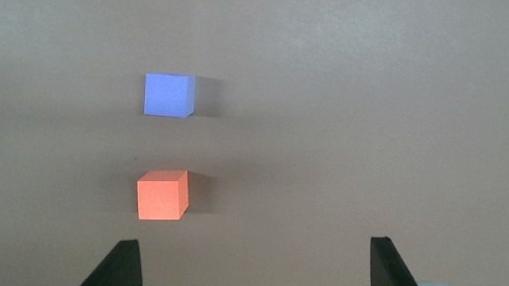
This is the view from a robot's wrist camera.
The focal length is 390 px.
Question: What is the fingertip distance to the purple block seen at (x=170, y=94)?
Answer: 42.6cm.

